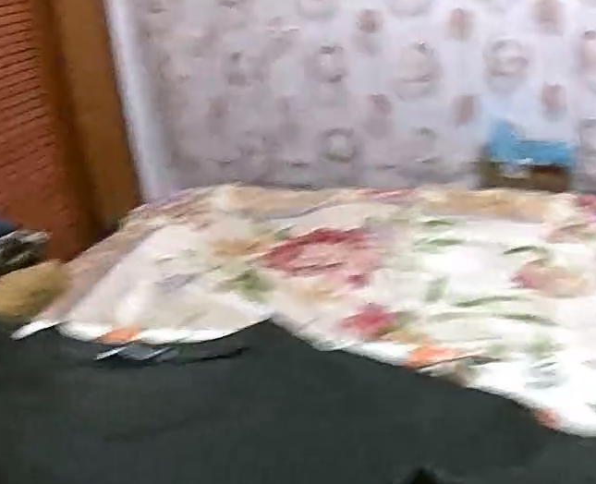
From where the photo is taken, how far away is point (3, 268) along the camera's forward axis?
1.625 feet

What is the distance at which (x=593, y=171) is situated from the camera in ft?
6.07

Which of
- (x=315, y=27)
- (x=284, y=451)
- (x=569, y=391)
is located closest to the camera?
(x=284, y=451)

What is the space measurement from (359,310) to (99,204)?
0.92m

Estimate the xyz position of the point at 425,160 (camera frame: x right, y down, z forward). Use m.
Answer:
(0.458, -0.311, 2.107)

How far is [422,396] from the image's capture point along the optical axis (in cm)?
29.5

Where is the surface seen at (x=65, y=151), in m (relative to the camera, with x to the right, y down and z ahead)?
(-0.605, -0.259, 1.438)

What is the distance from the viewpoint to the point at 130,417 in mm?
327

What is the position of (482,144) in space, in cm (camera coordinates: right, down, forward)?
(64.6, -36.9, 201.1)

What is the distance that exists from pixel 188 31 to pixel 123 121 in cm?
46.6

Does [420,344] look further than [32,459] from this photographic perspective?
Yes

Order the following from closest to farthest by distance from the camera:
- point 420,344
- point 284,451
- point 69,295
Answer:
point 284,451, point 420,344, point 69,295

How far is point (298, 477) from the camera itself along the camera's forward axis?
26.1 cm

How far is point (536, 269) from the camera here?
101.9 centimetres

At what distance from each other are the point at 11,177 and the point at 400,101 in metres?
1.35

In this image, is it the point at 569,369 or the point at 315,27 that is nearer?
the point at 569,369

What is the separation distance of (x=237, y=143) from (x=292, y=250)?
122.5 centimetres

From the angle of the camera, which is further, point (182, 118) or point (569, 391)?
point (182, 118)

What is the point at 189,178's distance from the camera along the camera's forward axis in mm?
2495

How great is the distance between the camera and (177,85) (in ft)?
7.65

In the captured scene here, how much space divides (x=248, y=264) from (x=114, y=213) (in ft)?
2.02

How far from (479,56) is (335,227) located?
3.330 ft

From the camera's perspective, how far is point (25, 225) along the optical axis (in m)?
1.30
